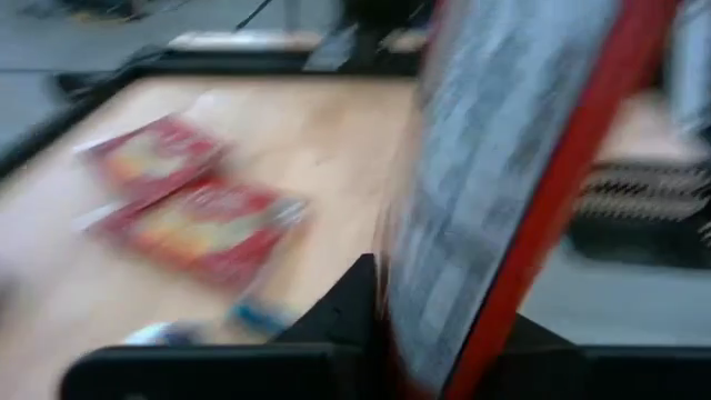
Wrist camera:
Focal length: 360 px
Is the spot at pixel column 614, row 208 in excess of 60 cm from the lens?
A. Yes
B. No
B

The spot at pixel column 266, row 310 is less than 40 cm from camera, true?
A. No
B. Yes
B

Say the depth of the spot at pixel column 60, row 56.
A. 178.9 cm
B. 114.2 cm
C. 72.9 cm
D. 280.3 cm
D

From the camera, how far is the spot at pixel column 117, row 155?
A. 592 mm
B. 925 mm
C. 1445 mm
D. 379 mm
D

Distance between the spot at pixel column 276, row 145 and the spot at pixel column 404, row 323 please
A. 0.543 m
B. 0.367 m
B

